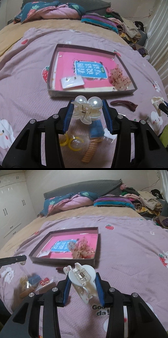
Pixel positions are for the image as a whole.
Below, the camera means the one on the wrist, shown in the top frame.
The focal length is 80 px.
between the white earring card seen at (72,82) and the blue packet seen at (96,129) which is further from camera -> The white earring card
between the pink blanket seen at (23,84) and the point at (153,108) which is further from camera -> The point at (153,108)
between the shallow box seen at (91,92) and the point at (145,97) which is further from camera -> The point at (145,97)
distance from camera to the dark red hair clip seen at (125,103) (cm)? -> Approx. 23.0 cm
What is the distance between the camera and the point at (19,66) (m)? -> Approx. 0.218 m
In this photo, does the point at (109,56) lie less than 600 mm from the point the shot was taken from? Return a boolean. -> True
